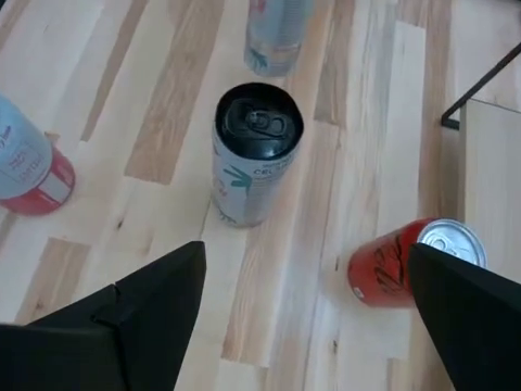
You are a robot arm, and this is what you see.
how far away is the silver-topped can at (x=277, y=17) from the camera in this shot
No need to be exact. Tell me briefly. Around 317 mm.
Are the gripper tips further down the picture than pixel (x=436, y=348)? No.
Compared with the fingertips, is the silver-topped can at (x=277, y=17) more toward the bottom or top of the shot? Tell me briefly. The silver-topped can at (x=277, y=17) is closer to the top edge than the fingertips.
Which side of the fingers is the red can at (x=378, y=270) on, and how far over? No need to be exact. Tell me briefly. About 71 mm right, I think.
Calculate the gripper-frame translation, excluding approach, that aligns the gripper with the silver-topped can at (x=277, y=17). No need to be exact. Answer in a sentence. Translate 9 mm left and 96 mm up.
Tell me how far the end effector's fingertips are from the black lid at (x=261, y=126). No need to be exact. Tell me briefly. Close to 123 mm.
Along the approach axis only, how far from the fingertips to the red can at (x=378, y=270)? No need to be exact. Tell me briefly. 147 mm ahead.
